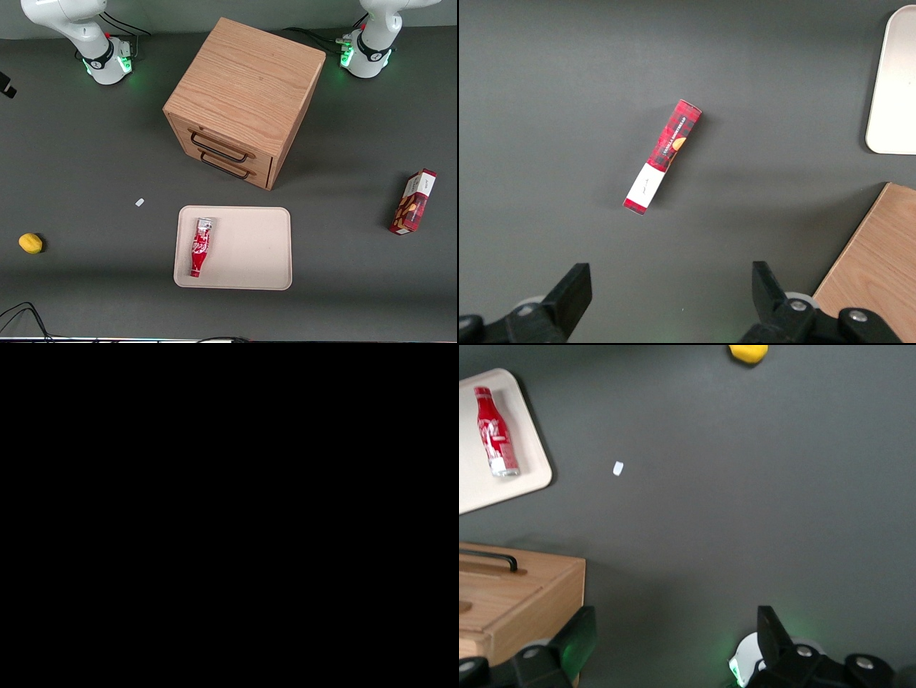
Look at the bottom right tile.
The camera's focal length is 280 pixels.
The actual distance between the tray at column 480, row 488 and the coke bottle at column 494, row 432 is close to 15.4 cm.
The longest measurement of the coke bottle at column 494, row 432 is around 18.9 cm.
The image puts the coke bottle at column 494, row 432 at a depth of 58.6 cm.
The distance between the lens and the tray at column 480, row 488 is 65.3 cm.
